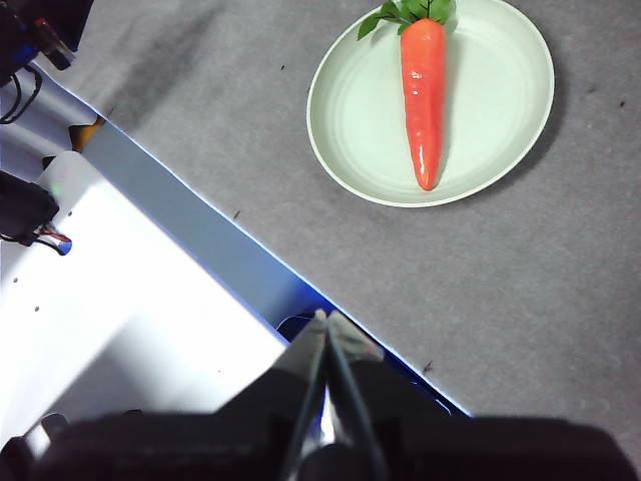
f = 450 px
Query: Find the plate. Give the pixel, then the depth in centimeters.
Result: column 491, row 110, 37 cm
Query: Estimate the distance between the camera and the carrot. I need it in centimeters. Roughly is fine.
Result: 36 cm
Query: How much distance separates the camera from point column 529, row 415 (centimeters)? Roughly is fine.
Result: 31 cm
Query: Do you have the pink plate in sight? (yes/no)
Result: no
